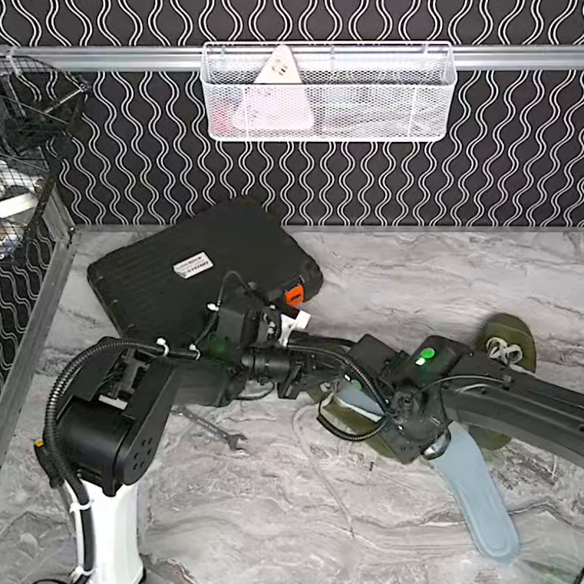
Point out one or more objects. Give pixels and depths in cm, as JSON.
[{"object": "silver combination wrench", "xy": [233, 438], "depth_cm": 93.1}, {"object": "black plastic tool case", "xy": [169, 282], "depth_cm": 105.8}]
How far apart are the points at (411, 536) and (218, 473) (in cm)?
30.8
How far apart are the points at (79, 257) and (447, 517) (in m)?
0.862
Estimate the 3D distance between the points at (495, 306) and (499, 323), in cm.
7.0
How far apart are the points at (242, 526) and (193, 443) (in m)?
0.155
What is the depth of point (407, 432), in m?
0.695
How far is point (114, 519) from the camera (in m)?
0.578
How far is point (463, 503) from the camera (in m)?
0.860
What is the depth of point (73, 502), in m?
0.570
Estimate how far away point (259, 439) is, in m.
0.935
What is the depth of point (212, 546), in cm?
83.3
